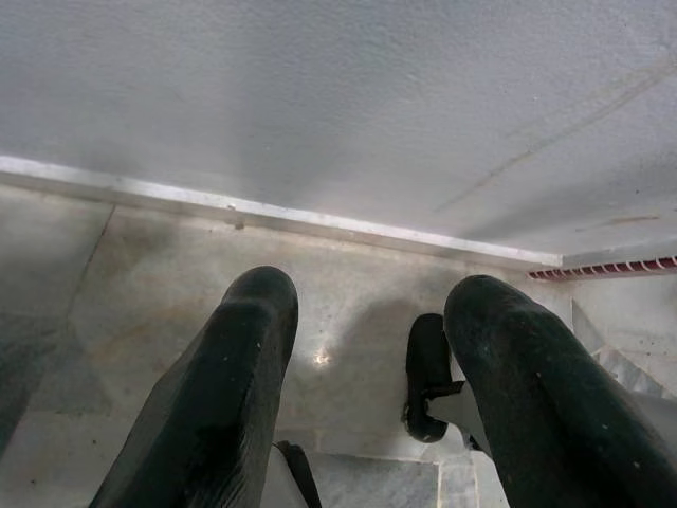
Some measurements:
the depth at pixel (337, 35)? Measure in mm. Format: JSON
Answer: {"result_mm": 210}
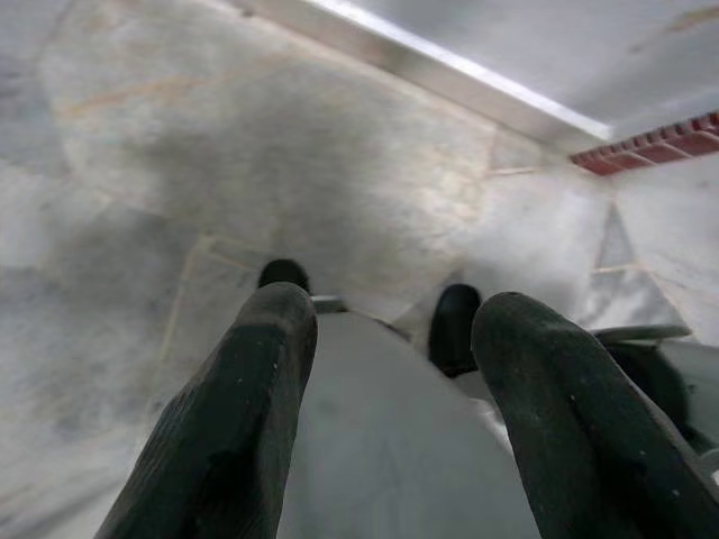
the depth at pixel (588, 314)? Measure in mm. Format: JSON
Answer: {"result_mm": 706}
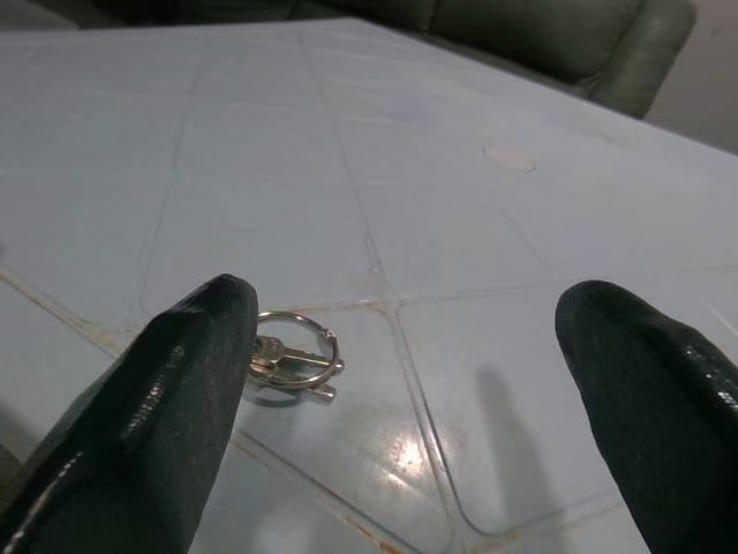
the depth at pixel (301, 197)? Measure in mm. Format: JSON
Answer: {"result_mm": 280}
